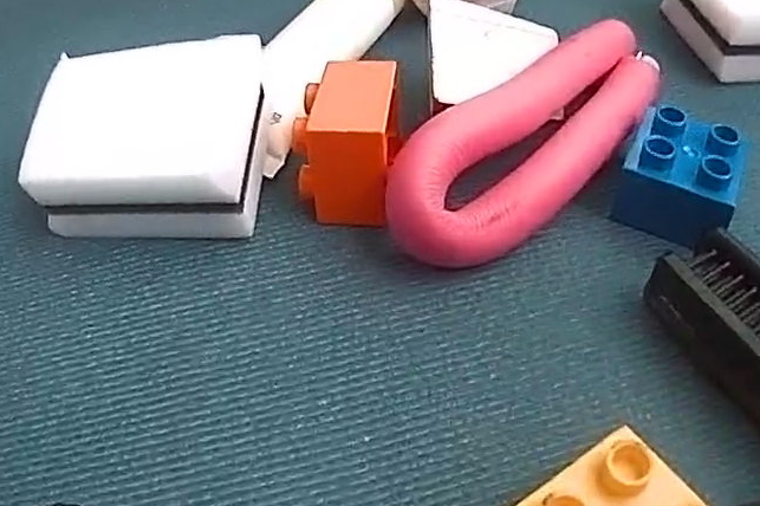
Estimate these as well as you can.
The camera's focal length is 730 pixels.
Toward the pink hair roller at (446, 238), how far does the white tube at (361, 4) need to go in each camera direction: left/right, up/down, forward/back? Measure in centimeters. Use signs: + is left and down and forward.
[-2, +8, -6]
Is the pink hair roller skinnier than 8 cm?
Yes.
